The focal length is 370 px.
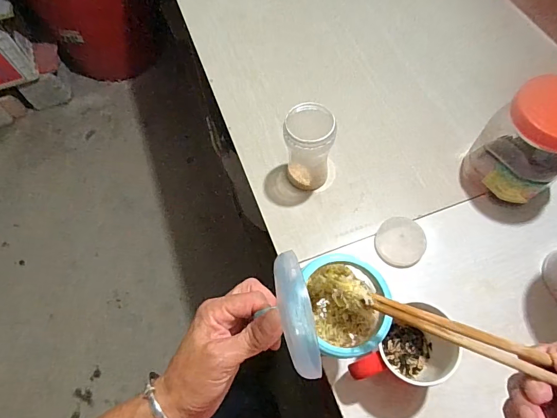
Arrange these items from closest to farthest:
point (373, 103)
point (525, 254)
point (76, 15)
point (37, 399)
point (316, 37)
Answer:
point (525, 254), point (373, 103), point (316, 37), point (37, 399), point (76, 15)

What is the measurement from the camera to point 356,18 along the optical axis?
0.691 metres

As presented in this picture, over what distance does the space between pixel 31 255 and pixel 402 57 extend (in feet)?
4.519

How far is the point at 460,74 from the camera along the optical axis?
61.3 centimetres

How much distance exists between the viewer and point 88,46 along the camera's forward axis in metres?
1.546

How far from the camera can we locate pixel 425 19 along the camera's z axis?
0.684 metres

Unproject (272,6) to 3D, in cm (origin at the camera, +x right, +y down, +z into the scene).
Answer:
(-1.0, -38.2, 70.6)

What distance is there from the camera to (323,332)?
0.336m

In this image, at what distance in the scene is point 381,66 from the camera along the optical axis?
62.4cm

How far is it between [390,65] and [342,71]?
8.2 centimetres

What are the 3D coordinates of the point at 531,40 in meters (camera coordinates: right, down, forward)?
(0.429, -0.285, 0.633)

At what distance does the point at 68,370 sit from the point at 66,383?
0.126 ft

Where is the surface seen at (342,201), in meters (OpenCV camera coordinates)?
(0.089, -0.011, 0.517)

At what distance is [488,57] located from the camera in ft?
2.052

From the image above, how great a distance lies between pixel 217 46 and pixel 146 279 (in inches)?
34.42

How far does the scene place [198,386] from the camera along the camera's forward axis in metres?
0.256

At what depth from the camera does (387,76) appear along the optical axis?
0.614 m

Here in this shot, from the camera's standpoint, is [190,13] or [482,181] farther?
[190,13]

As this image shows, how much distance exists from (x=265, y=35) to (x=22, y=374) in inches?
49.18

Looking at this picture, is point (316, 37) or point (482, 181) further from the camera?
point (316, 37)

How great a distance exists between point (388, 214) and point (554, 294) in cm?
21.2

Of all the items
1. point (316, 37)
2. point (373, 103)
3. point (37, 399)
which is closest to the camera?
point (373, 103)

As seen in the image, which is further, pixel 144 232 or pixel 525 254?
pixel 144 232
